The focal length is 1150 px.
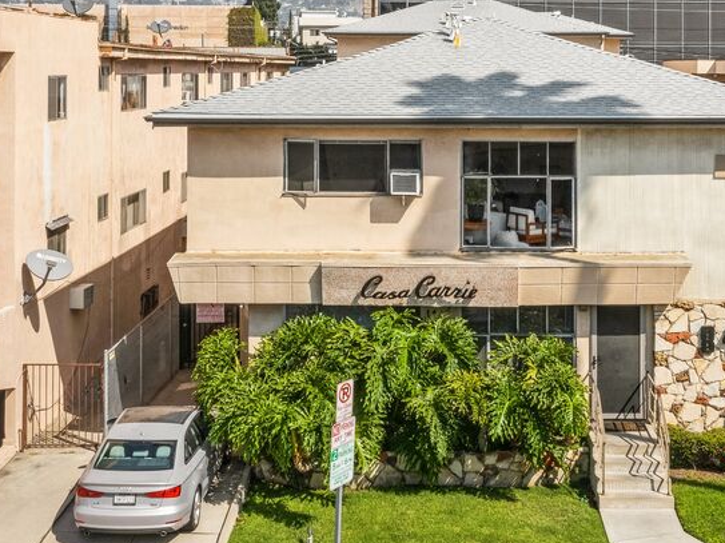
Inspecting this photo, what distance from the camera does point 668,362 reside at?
19008mm

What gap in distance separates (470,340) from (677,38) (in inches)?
1783

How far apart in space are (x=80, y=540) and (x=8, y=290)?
5743 millimetres

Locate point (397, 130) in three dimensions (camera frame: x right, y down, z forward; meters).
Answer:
(0.58, -2.35, 19.10)

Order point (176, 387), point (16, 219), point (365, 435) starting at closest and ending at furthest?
1. point (365, 435)
2. point (16, 219)
3. point (176, 387)

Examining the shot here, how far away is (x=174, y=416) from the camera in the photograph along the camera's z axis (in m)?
17.6

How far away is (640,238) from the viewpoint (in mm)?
19144

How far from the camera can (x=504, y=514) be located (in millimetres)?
16945

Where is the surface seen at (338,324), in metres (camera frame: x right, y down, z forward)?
(-0.37, 0.83, 18.26)

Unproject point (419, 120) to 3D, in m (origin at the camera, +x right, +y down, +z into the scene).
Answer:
(0.93, -2.45, 18.62)

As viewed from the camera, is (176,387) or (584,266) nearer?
(584,266)

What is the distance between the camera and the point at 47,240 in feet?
72.7

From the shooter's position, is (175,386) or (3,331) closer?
(3,331)

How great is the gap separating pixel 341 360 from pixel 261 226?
10.4ft

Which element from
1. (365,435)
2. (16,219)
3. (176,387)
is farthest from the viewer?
(176,387)

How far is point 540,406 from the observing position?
17073 mm

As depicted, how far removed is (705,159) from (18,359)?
12169 millimetres

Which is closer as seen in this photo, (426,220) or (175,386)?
(426,220)

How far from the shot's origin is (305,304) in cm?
1893

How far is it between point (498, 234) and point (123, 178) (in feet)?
37.3

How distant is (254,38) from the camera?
5823cm

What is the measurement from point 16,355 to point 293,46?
49516mm

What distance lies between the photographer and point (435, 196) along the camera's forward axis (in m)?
19.4
